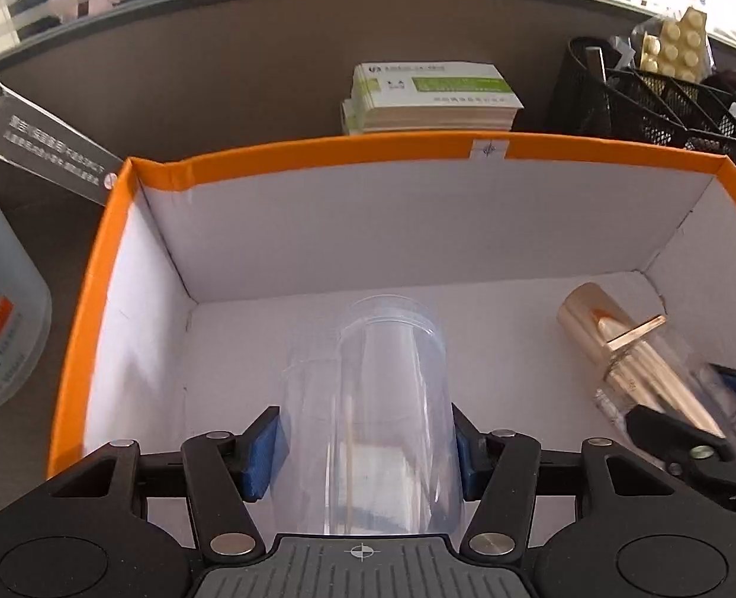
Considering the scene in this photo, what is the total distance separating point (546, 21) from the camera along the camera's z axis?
23.0cm

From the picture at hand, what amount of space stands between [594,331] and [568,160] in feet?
0.255

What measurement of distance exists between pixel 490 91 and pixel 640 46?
126 mm

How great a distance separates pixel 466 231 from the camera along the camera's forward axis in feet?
0.672

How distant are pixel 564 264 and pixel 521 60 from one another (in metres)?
0.143

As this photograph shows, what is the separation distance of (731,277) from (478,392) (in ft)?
0.507

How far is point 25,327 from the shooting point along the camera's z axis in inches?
7.80

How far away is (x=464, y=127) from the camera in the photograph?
24.2 centimetres

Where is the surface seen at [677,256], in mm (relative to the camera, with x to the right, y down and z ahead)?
(187, -27, 220)

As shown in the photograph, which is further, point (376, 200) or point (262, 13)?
point (262, 13)

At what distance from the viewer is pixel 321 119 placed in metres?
0.282

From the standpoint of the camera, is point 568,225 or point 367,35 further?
point 367,35

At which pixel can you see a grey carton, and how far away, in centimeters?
(38, 136), 15.3 centimeters

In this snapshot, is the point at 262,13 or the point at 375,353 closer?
the point at 375,353

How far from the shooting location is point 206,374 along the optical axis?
0.211 metres

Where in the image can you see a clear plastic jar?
[387, 373]

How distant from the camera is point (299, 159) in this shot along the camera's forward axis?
6.21 inches

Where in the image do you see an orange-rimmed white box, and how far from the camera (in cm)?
[304, 151], 15.5 cm

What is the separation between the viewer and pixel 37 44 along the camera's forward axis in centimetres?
18.4

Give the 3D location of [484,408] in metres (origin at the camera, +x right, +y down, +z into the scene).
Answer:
(0.057, 0.053, 0.206)
